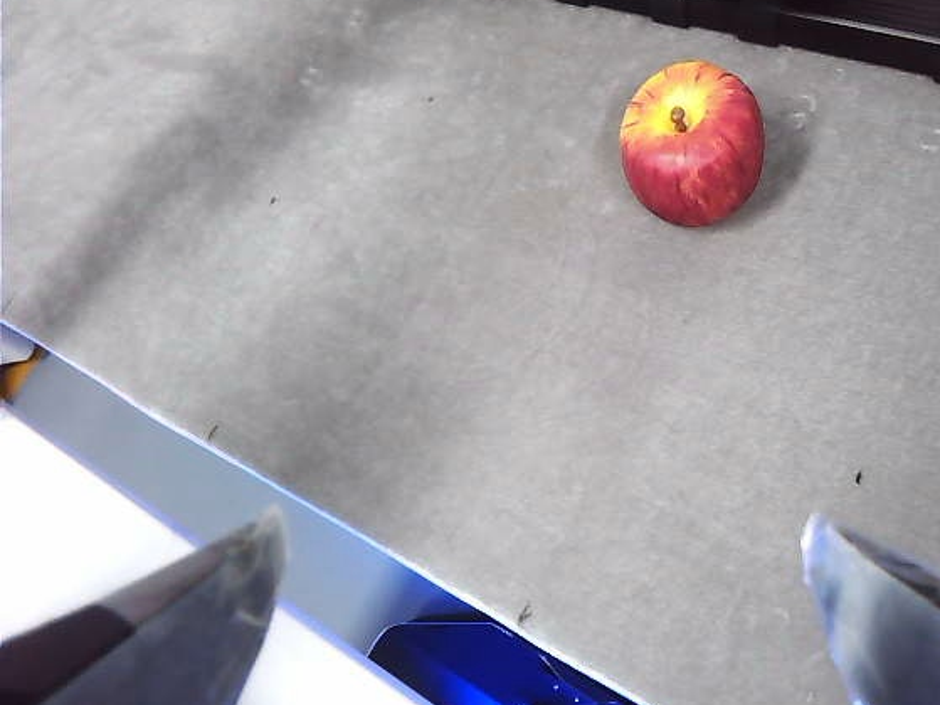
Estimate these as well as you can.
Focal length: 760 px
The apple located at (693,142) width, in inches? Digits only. 2.7
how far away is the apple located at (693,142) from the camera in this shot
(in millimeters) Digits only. 348
